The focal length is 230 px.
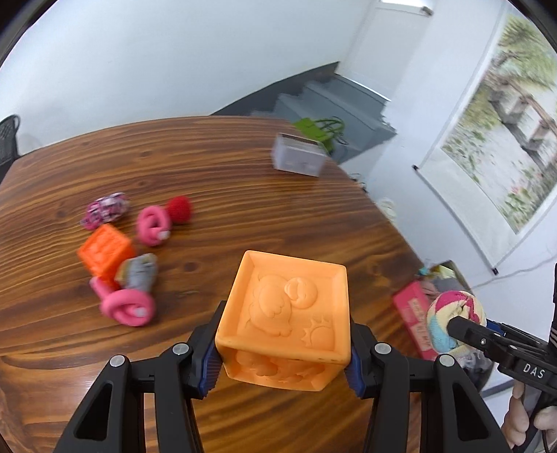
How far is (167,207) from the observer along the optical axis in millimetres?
297

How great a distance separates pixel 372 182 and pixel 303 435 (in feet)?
5.294

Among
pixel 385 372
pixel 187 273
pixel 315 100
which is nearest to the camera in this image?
pixel 385 372

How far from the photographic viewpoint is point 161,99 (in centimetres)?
137.7

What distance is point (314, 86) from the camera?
5.614 feet

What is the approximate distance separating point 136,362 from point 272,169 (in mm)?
463

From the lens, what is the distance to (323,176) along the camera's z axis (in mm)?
530

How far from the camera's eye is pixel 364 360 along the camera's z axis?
0.068 meters

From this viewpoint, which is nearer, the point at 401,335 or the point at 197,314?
the point at 197,314

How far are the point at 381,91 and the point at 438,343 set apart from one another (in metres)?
1.764

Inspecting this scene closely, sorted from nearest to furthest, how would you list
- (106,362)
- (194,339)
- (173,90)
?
1. (194,339)
2. (106,362)
3. (173,90)

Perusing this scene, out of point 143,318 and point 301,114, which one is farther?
point 301,114

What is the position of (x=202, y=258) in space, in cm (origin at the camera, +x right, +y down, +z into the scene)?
(-10.3, 4.1, 28.9)

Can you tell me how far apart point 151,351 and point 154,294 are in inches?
2.78

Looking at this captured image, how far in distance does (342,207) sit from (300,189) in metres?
0.096

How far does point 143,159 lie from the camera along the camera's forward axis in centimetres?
40.0

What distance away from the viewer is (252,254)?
11.0 cm

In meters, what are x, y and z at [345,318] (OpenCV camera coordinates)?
(0.029, 0.039, 0.087)

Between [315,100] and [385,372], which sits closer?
[385,372]

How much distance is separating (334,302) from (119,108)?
1.962 metres

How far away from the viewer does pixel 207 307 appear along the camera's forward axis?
0.244 meters

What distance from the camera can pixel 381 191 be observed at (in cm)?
145.9

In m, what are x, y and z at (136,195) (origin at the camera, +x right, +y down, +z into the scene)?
(-0.245, -0.059, 0.331)
